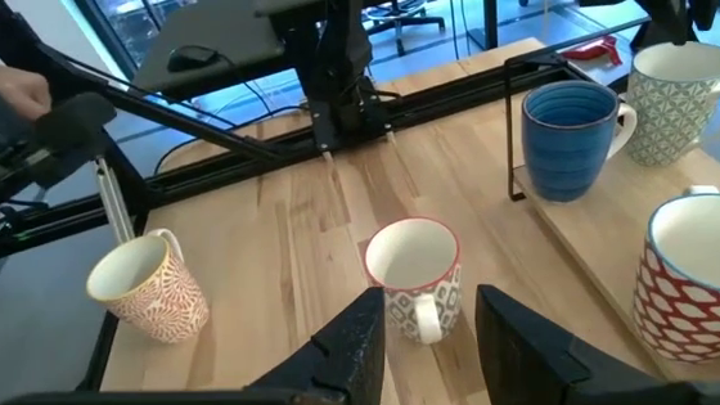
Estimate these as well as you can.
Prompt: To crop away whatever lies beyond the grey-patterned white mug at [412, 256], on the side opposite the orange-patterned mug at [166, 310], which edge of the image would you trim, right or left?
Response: Right

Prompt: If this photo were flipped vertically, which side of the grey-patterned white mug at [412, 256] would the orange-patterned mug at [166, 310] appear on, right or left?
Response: Left

